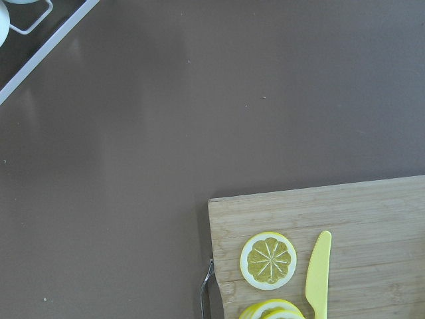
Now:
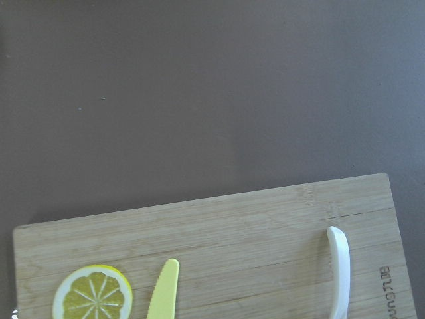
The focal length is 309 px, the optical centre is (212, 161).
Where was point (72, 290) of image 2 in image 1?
[253, 249]
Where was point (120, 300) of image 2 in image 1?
[288, 259]
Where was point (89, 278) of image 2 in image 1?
[265, 242]
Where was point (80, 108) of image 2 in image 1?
[247, 106]
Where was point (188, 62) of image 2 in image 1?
[336, 65]
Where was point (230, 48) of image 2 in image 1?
[372, 52]
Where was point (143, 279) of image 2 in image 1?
[303, 245]
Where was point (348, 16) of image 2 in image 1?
out of view
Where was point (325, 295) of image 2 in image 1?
out of view
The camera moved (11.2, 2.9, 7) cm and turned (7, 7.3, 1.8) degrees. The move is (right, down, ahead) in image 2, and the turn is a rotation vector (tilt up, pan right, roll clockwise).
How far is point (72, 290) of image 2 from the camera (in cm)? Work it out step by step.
Same point in image 1: (253, 249)
Lens distortion: small
With the camera's turn undone = (253, 249) rotated by (-7, -7.3, -1.8) degrees = (218, 290)
Parallax in x = 218 − 72 = 146 px
Pixels from centre = 218 − 212 = 6 px
Depth = (focal length × move right − pixels from centre × move ahead) ÷ parallax = (309 × 11.2 − 6 × 7) ÷ 146 = (3460.8 − 42) ÷ 146 = 3418.8 ÷ 146 = 23.4 cm
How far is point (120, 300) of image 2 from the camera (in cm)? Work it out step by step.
Same point in image 1: (288, 259)
Lens distortion: small
With the camera's turn undone = (288, 259) rotated by (-7, -7.3, -1.8) degrees = (254, 298)
Parallax in x = 254 − 120 = 134 px
Pixels from centre = 254 − 212 = 42 px
Depth = (focal length × move right − pixels from centre × move ahead) ÷ parallax = (309 × 11.2 − 42 × 7) ÷ 134 = (3460.8 − 294) ÷ 134 = 3166.8 ÷ 134 = 23.6 cm
